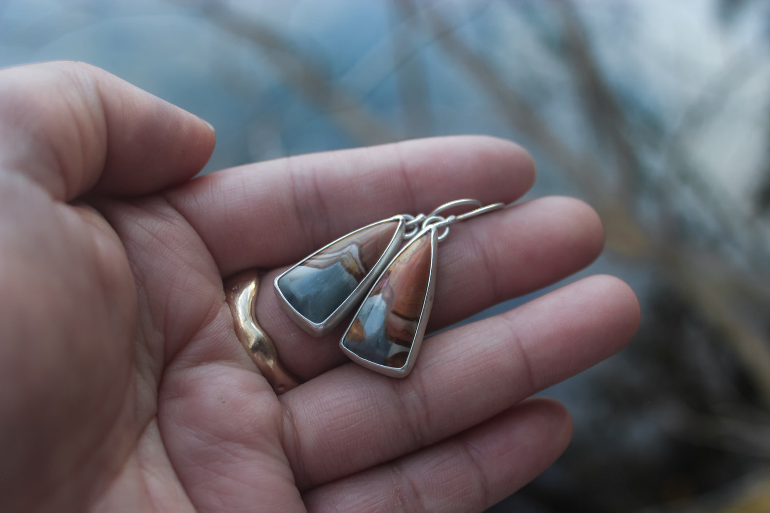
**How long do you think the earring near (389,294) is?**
4.3 centimetres

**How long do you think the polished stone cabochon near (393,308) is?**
2.6 centimetres

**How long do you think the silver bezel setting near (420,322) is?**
2.8 centimetres

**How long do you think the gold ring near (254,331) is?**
2.3 centimetres

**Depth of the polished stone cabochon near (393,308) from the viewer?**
12.1 centimetres

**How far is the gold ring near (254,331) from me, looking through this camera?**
11.8 centimetres

